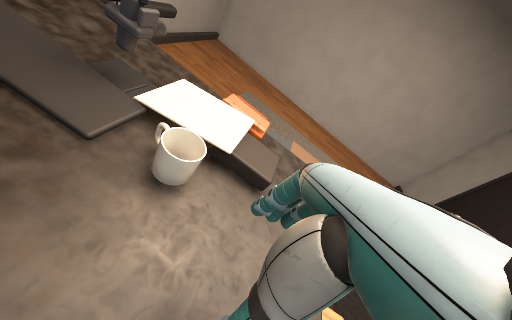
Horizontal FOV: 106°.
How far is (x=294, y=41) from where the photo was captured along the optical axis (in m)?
3.071

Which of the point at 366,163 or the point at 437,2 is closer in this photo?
the point at 437,2

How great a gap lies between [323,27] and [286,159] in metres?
3.042

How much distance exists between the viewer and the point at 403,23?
102.74 inches

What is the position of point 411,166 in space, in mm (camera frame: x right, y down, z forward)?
(2884, 121, 3601)

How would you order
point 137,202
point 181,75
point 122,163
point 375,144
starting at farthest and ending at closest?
1. point 375,144
2. point 181,75
3. point 122,163
4. point 137,202

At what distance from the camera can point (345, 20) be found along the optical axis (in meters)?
2.762

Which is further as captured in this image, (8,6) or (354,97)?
(354,97)

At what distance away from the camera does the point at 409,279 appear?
5.1 centimetres

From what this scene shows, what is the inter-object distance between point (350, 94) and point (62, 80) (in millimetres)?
3597

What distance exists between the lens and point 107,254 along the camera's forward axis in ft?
0.921

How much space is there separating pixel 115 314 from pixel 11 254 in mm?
142

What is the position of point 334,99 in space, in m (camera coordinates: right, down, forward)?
(1.359, -1.047, 3.360)

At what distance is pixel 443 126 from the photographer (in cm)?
311.5

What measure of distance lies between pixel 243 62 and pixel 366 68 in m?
1.981

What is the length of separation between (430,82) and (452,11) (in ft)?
2.771

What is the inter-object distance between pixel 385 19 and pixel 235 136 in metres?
3.353

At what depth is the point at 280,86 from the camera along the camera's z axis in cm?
350.0

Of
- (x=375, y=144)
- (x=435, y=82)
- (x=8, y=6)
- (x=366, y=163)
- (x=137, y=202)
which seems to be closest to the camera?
(x=137, y=202)

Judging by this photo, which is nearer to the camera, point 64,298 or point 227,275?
point 64,298

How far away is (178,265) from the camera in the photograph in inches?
12.68

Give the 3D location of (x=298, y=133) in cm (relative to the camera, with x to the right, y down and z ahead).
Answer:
(61.4, -38.3, 280.5)

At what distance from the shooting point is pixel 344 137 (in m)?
3.666
